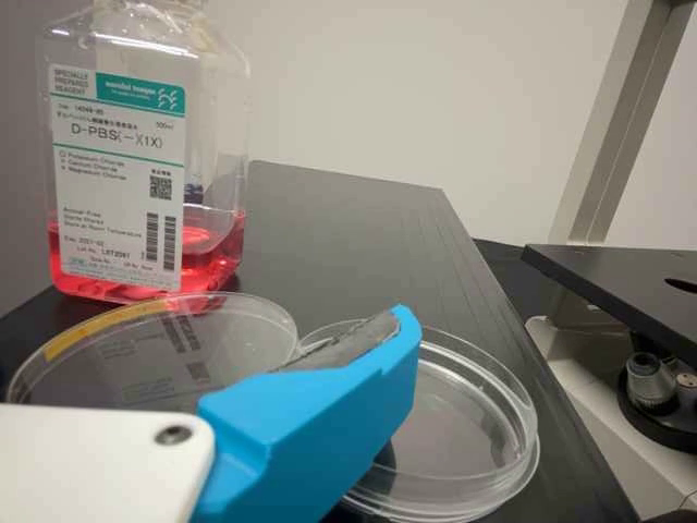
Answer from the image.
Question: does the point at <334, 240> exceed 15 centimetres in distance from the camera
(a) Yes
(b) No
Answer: a

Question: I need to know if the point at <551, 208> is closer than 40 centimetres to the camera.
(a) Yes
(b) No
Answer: b

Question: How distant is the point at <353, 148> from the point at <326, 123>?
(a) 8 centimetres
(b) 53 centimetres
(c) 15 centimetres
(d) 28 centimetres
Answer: a

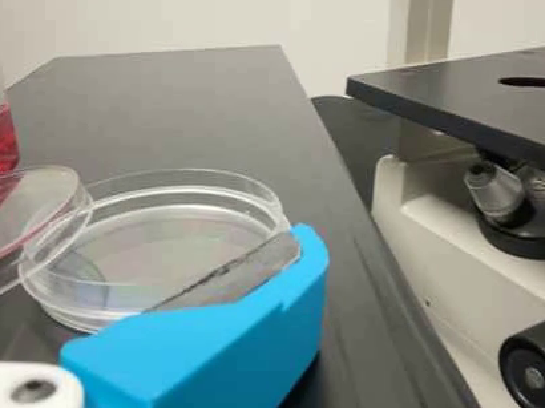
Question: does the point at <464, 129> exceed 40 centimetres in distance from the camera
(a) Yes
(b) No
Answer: b

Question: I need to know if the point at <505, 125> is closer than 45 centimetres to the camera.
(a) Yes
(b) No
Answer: a

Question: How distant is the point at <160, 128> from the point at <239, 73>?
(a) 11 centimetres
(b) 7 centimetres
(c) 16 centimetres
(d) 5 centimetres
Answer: c

